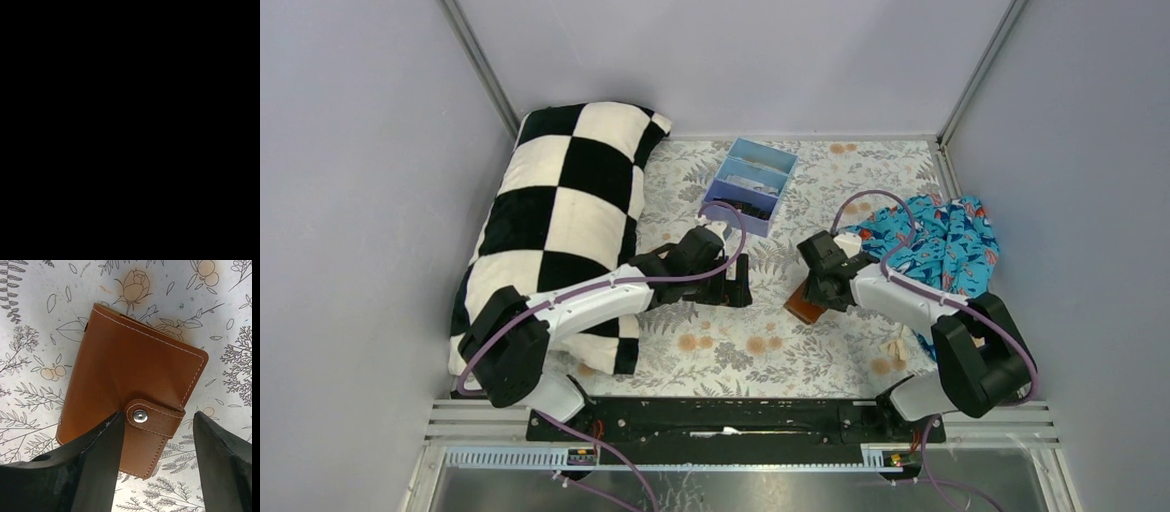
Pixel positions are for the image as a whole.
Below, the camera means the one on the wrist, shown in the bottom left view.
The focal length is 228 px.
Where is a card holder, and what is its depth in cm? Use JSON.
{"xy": [130, 376], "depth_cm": 13.9}
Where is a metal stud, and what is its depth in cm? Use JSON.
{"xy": [140, 414], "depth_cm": 14.3}
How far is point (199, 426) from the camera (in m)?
0.124
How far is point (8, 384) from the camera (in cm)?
16.8
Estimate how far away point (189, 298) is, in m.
0.143
